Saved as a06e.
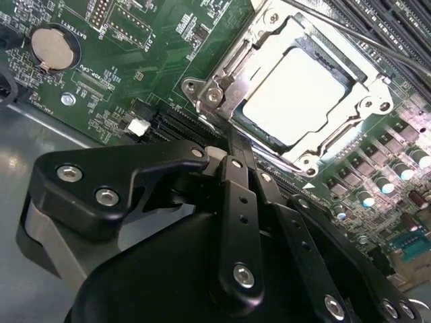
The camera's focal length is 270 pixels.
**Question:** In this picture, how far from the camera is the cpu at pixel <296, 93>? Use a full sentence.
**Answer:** The cpu at pixel <296, 93> lies at roughly 140 mm from the camera.

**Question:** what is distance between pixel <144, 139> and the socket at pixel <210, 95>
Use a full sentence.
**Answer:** The straight-line distance between pixel <144, 139> and the socket at pixel <210, 95> is 45 mm.

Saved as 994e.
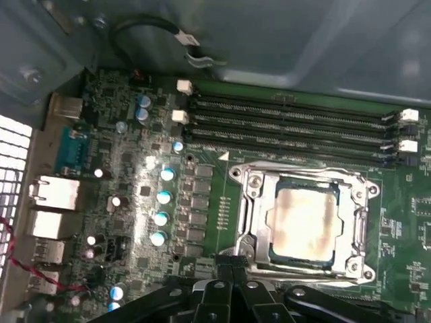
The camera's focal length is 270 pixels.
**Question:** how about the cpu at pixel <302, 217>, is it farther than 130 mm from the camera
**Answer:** yes

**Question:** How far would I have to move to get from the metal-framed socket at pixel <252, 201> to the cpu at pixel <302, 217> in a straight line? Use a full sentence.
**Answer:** The 3D distance between the metal-framed socket at pixel <252, 201> and the cpu at pixel <302, 217> comes to 34 mm.

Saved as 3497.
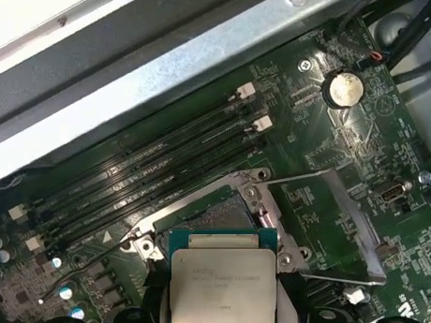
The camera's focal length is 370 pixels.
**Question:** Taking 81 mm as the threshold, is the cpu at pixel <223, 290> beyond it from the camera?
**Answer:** yes

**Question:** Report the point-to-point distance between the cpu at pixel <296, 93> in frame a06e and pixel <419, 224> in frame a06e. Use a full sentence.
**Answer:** The vector from the cpu at pixel <296, 93> in frame a06e to pixel <419, 224> in frame a06e has a length of 143 mm.

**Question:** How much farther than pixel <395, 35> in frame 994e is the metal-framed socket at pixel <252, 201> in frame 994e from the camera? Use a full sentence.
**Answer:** Along the depth axis, the metal-framed socket at pixel <252, 201> in frame 994e lies beyond pixel <395, 35> in frame 994e by 52 mm.

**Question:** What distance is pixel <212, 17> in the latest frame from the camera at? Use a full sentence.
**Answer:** Judging by eye, pixel <212, 17> in the latest frame is 74 mm from the camera.

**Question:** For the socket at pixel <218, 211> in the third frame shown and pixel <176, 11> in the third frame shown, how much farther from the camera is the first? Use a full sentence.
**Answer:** The front-to-back separation from pixel <176, 11> in the third frame shown back to the socket at pixel <218, 211> in the third frame shown is 157 mm.

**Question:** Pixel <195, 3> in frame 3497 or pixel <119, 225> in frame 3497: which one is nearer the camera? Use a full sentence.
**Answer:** Between pixel <195, 3> in frame 3497 and pixel <119, 225> in frame 3497, the one closer to the camera is pixel <195, 3> in frame 3497.

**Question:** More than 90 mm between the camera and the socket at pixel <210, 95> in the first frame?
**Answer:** yes

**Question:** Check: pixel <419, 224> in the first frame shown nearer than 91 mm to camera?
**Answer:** no

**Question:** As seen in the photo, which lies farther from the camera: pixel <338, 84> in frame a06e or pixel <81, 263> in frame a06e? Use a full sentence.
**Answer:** Given pixel <338, 84> in frame a06e and pixel <81, 263> in frame a06e, the farther one from the lens is pixel <338, 84> in frame a06e.

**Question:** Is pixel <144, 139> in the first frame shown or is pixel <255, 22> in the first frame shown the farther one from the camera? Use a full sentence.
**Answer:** Out of pixel <144, 139> in the first frame shown and pixel <255, 22> in the first frame shown, the one further from the camera is pixel <144, 139> in the first frame shown.

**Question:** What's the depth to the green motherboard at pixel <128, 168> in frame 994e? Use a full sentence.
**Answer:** The distance from the camera to the green motherboard at pixel <128, 168> in frame 994e is 183 mm.

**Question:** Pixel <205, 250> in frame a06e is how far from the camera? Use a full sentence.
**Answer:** The z-distance from the camera to pixel <205, 250> in frame a06e is 74 mm.

